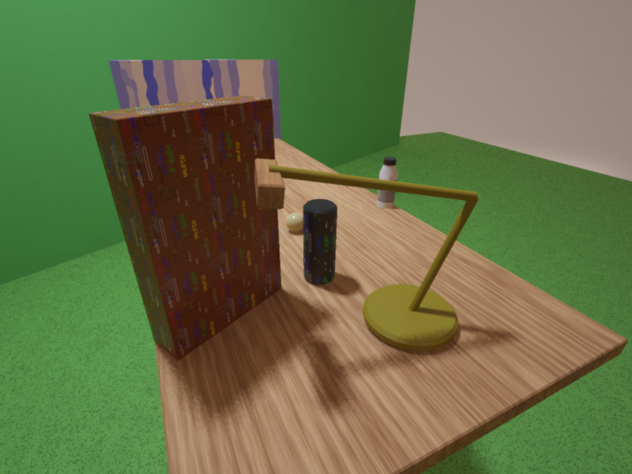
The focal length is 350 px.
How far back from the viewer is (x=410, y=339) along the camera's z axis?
442 millimetres

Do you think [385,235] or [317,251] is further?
[385,235]

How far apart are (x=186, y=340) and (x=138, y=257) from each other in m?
0.12

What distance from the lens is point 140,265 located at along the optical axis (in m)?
0.39

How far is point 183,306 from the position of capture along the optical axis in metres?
0.41

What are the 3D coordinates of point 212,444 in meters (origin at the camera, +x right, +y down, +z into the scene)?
(-0.101, 0.203, 0.341)

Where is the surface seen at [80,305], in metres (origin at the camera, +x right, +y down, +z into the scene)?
(-1.338, 0.388, 1.973)

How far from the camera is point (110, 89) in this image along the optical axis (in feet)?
7.39

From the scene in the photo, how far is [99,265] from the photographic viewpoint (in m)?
2.33

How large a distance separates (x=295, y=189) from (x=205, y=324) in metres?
0.57

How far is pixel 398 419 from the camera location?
0.36 metres

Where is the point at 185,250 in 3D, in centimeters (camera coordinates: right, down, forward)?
(-14.7, 1.5, 39.0)

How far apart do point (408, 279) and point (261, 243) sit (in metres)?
0.26

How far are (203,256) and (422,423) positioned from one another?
11.92 inches

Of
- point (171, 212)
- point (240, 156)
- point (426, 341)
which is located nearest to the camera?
point (171, 212)

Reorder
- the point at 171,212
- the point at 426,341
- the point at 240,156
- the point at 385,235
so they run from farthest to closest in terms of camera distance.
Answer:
the point at 385,235 > the point at 426,341 > the point at 240,156 > the point at 171,212

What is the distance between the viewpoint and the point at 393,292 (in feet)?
1.73

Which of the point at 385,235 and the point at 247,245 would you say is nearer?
the point at 247,245

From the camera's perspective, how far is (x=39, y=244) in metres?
2.23

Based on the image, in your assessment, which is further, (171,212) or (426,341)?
(426,341)

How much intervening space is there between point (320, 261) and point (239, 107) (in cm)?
25.8

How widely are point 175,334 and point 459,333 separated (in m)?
0.37

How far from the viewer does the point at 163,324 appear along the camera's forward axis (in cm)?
41.1
